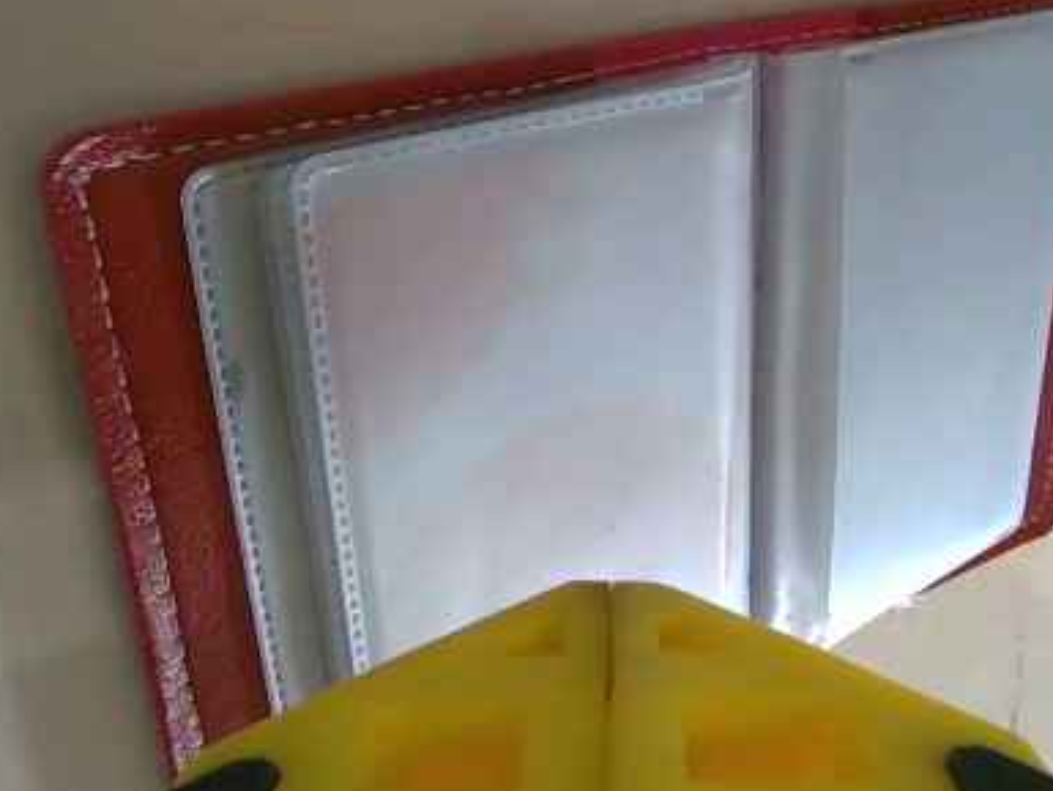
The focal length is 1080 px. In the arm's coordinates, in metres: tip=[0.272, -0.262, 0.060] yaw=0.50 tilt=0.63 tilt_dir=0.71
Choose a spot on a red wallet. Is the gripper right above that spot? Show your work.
Red wallet: pixel (876, 184)
Spot straight below the gripper: (432, 475)
Offset right in the picture ≈ 0.069 m
Offset up in the picture ≈ 0.022 m
Picture right, in the arm's axes = (cos(yaw), sin(yaw)) = (cos(0.50), sin(0.50)) = (0.878, 0.479)
Picture up, in the arm's axes = (-sin(yaw), cos(yaw)) = (-0.479, 0.878)
Move = offset right * picture right + offset up * picture up = 0.069 * (0.878, 0.479) + 0.022 * (-0.479, 0.878) = (0.050, 0.052) m
Target = tip + move = (0.272, -0.262) + (0.050, 0.052) = (0.322, -0.210) m
Length of the move = sqrt(0.050^2 + 0.052^2) = 0.072 m
Lined up (within 0.02 m)? 0.072 >= 0.02, so no
